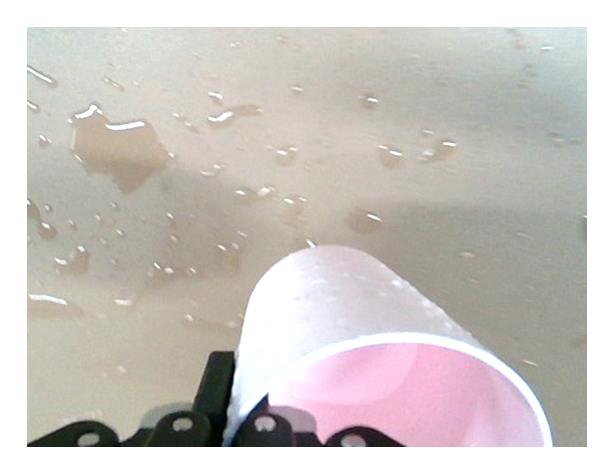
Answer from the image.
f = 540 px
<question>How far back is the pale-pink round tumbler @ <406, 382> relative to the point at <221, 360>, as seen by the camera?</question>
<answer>5 cm.</answer>
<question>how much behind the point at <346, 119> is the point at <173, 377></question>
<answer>6 cm.</answer>
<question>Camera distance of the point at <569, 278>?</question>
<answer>31 cm.</answer>
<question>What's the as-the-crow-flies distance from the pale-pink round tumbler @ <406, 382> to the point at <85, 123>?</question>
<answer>20 cm.</answer>
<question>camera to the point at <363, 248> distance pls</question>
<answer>30 cm.</answer>
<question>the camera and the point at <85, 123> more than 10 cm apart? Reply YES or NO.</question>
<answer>YES.</answer>
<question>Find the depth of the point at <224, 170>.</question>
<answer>28 cm.</answer>
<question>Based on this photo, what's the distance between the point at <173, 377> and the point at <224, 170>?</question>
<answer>14 cm.</answer>
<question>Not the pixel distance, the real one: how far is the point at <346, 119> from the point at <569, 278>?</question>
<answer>16 cm.</answer>
